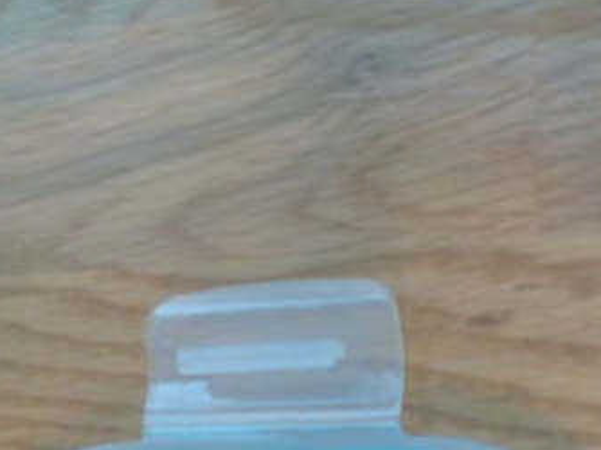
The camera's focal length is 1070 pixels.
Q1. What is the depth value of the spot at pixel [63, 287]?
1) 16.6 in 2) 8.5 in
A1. 2

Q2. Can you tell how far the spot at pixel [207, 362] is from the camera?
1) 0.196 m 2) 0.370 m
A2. 1

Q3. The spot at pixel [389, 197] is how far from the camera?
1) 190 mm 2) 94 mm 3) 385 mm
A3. 1

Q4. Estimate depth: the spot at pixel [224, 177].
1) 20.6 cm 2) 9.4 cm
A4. 1

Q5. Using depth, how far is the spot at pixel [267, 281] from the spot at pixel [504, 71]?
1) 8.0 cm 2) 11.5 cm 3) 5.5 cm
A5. 3

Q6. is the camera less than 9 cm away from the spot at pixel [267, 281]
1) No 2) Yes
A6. 1

